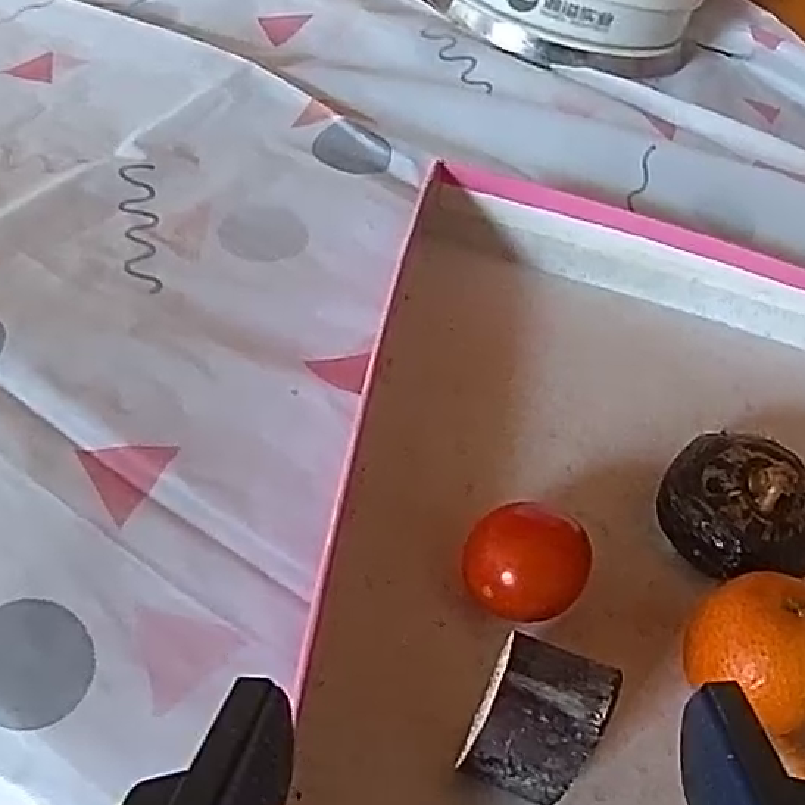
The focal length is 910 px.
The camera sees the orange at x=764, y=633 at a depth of 19.2 centimetres.
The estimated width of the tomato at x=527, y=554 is 2.9 centimetres.
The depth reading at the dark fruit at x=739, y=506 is 22.9 centimetres.
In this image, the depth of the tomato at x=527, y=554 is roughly 20.3 centimetres.
